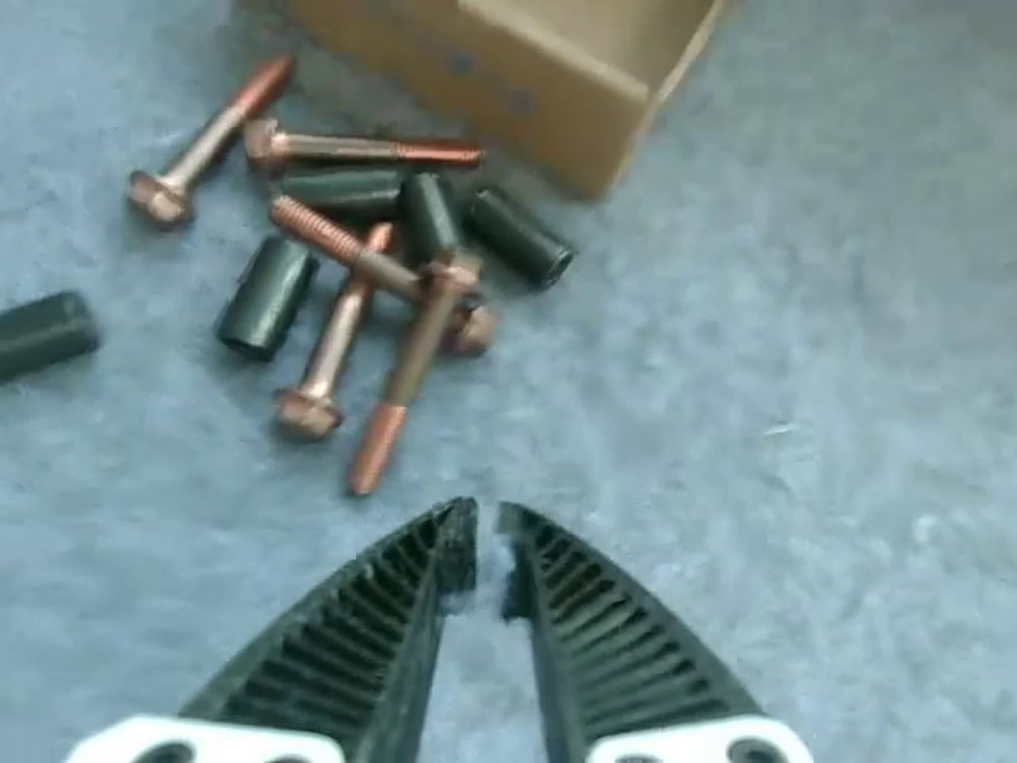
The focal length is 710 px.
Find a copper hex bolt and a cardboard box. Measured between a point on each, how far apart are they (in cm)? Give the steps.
Copper hex bolt: pixel (453, 278), depth ≈ 20.1 cm
Cardboard box: pixel (566, 80), depth ≈ 20.5 cm
Offset in the image plane ≈ 6.5 cm
Depth offset = 20.5 - 20.1 = 0.4 cm
Total distance = sqrt(offset in the image plane^2 + depth offset^2) = sqrt(6.5^2 + 0.4^2) = 6.5 cm
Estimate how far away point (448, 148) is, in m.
0.238
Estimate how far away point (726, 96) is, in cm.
27.3
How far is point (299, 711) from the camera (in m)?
0.080
